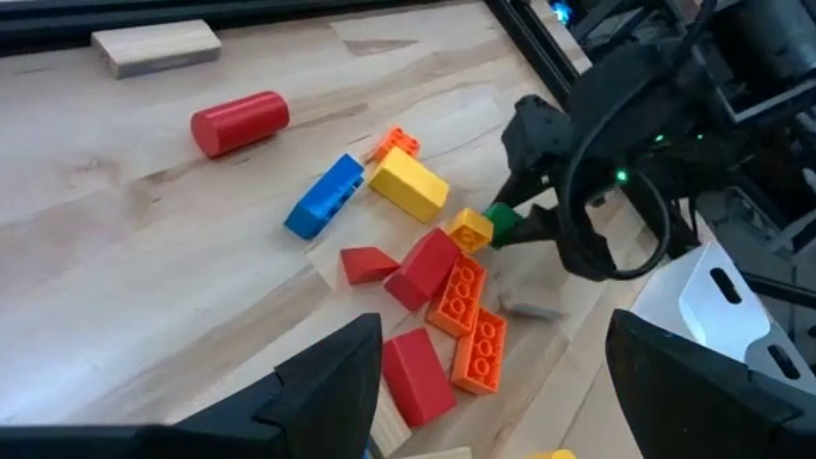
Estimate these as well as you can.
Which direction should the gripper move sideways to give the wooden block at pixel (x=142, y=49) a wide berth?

right

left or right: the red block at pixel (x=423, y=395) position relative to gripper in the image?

left

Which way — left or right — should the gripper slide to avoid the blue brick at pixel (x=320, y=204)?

right

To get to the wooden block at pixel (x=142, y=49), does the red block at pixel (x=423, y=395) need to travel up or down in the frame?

up

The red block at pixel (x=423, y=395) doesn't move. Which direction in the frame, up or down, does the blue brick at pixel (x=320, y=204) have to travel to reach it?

down

